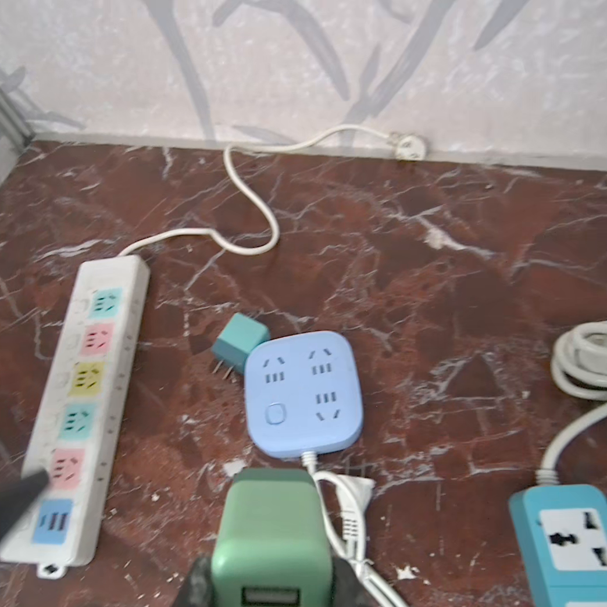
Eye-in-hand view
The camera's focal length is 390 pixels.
Q1. Would a ruler show the blue square plastic socket near (302, 395) as wider than 6 in? Answer in JSON.
A1. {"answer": false}

Q2. Which is the closer of the two, the green two-port USB plug near (269, 537) or the blue square plastic socket near (302, 395)? Answer in JSON.
A2. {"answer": "green two-port USB plug"}

Q3. How much distance lies between the blue square plastic socket near (302, 395) and the green two-port USB plug near (269, 537), point to point, in inches? Answer in JSON.
A3. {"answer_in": 10.4}

